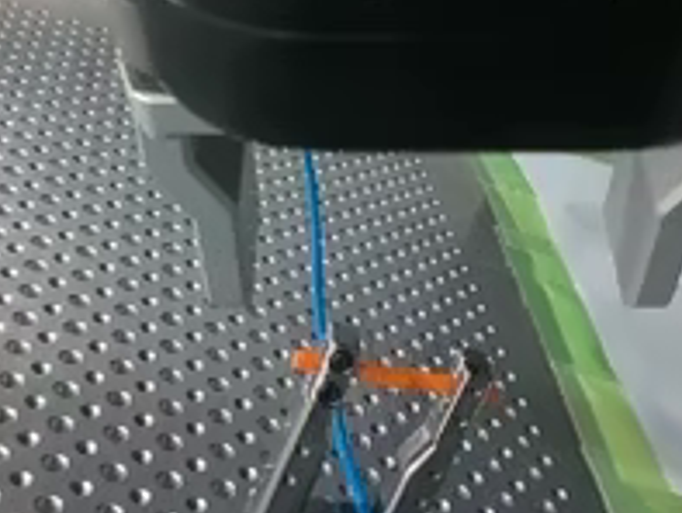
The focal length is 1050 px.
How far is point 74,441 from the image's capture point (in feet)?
1.25

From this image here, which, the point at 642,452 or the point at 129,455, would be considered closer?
the point at 129,455

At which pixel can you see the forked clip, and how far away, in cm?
[292, 476], 19.1 cm

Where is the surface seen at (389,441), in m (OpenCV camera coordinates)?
(0.020, 0.078, 0.443)

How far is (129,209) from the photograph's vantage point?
21.05 inches

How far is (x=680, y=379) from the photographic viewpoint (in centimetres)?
59.5

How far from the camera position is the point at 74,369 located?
0.41m

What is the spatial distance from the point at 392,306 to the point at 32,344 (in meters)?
0.19

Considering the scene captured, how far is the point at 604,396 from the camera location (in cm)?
53.6

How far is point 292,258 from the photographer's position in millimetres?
548

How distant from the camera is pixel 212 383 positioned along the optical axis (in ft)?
1.44

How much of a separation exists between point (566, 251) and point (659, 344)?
92 millimetres

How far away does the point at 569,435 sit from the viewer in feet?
1.62

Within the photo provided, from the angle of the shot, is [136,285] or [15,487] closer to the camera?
[15,487]

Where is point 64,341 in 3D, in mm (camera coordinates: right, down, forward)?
(-111, 34, 427)

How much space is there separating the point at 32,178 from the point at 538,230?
1.080ft

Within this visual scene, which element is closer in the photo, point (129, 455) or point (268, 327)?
point (129, 455)

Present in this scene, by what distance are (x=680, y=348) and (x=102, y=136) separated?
14.23 inches
